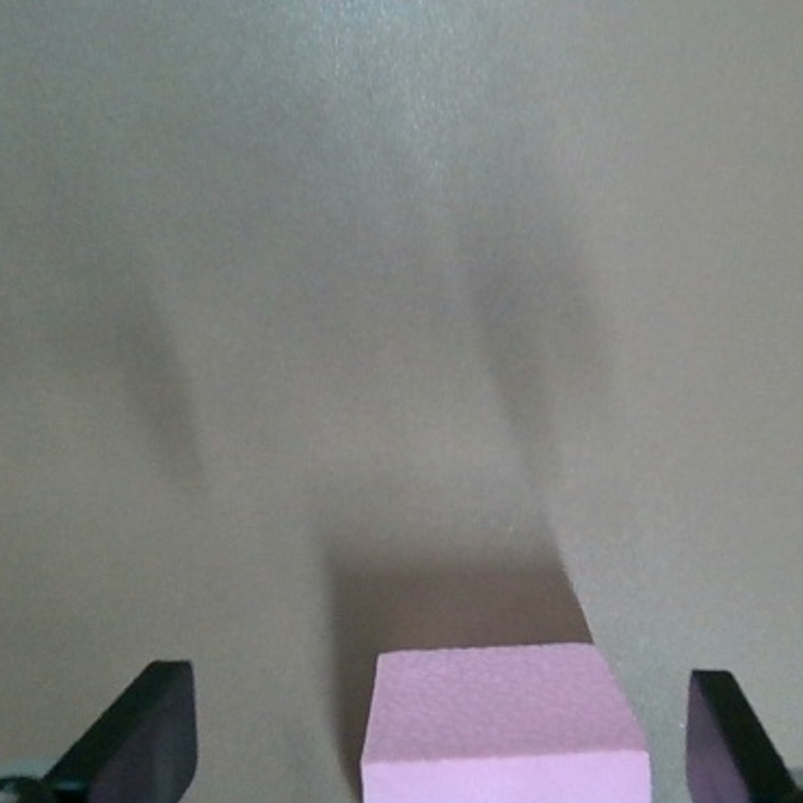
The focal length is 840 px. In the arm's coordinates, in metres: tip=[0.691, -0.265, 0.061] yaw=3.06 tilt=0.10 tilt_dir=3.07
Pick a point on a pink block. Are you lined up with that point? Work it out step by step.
Pink block: pixel (505, 775)
Spot straight below the gripper: (434, 603)
Gap right in the image ≈ 0.012 m
Gap up in the image ≈ -0.017 m
Image right, in the arm's axes = (cos(yaw), sin(yaw)) = (cos(3.06), sin(3.06)) = (-0.997, 0.082)
Image up, in the arm's axes = (-sin(yaw), cos(yaw)) = (-0.082, -0.997)
Move = gap right × image right + gap up × image up = 0.012 × (-0.997, 0.082) + (-0.017) × (-0.082, -0.997) = (-0.011, 0.018) m
Target = tip + move = (0.691, -0.265) + (-0.011, 0.018) = (0.680, -0.247) m
Length of the move = √((-0.011)² + 0.018²) = 0.021 m
Lined up (within 0.02 m)? 0.021 ≥ 0.02, so no
